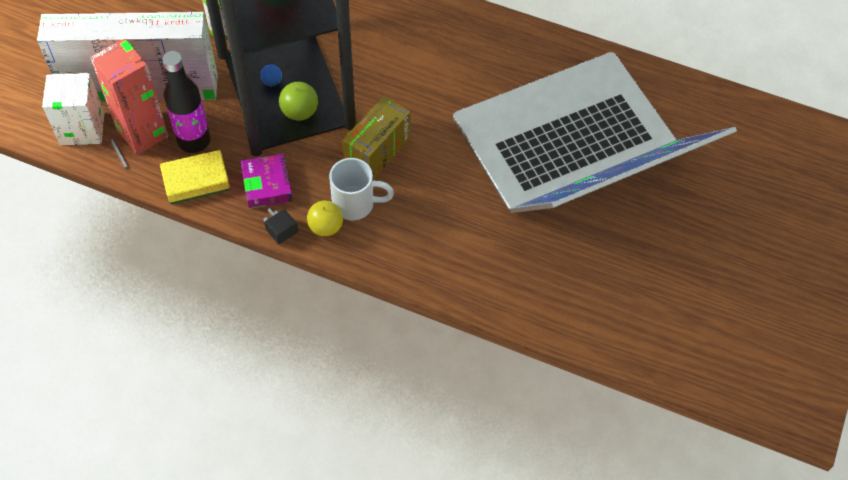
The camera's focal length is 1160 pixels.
Judge whether the box near [379, 135] lies more than 0.99 m away from the camera.
[a] No
[b] Yes
b
So is pixel [605, 144] further from the camera than 1 m, would you say?
[a] Yes
[b] No
a
Looking at this photo, what's the depth of the charger near [280, 225]?
[a] 1.21 m
[b] 1.98 m
[c] 3.24 m
b
